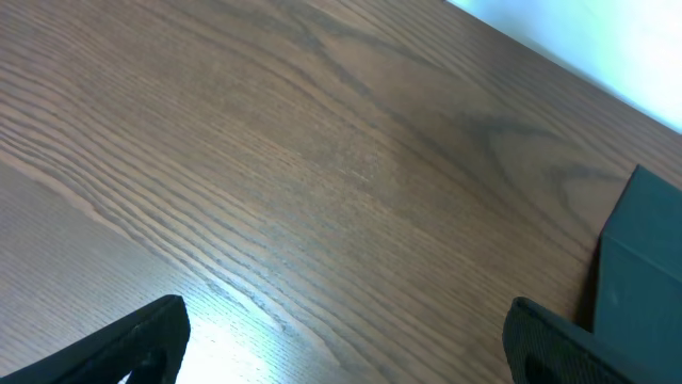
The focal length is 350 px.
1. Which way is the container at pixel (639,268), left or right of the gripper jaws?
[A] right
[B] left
A
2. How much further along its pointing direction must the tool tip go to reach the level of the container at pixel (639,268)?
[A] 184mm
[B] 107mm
A
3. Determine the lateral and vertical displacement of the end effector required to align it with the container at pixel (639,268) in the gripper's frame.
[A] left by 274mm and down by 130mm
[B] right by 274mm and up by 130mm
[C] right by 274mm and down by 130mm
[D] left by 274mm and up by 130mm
C
